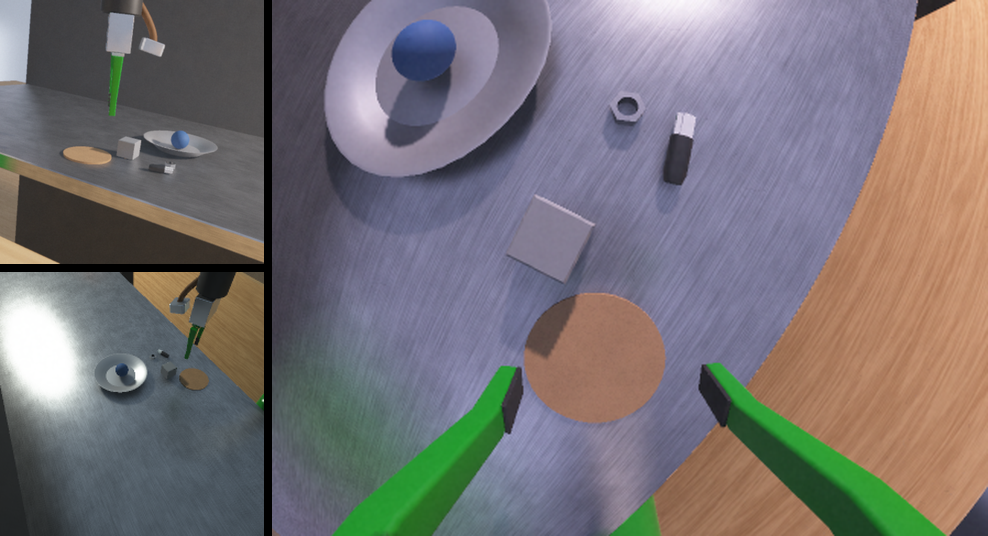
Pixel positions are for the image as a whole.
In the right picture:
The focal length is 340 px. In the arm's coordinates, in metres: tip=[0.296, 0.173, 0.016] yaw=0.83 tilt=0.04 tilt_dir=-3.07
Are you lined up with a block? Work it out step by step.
Block: at (549, 239)
Going straight down, the gripper lands at: (605, 313)
Error right in the image ≈ -0.030 m
Error up in the image ≈ 0.048 m
Image right, in the arm's axes = (cos(yaw), sin(yaw)) = (cos(0.83), sin(0.83)) = (0.675, 0.738)
Image up, in the arm's axes = (-sin(yaw), cos(yaw)) = (-0.738, 0.675)
Move = error right × image right + error up × image up = -0.030 × (0.675, 0.738) + 0.048 × (-0.738, 0.675) = (-0.056, 0.010) m
New position = tip + move = (0.296, 0.173) + (-0.056, 0.010) = (0.240, 0.183) m
Length of the move = √((-0.056)² + 0.010²) = 0.057 m
Lined up (within 0.02 m)? 0.057 ≥ 0.02, so no
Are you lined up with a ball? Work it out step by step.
Ball: at (424, 50)
Going straight down, the gripper lands at: (605, 313)
Error right in the image ≈ -0.108 m
Error up in the image ≈ 0.164 m
Image right, in the arm's axes = (cos(yaw), sin(yaw)) = (cos(0.83), sin(0.83)) = (0.675, 0.738)
Image up, in the arm's axes = (-sin(yaw), cos(yaw)) = (-0.738, 0.675)
Move = error right × image right + error up × image up = -0.108 × (0.675, 0.738) + 0.164 × (-0.738, 0.675) = (-0.194, 0.031) m
New position = tip + move = (0.296, 0.173) + (-0.194, 0.031) = (0.102, 0.204) m
Length of the move = √((-0.194)² + 0.031²) = 0.196 m
Lined up (within 0.02 m)? 0.196 ≥ 0.02, so no
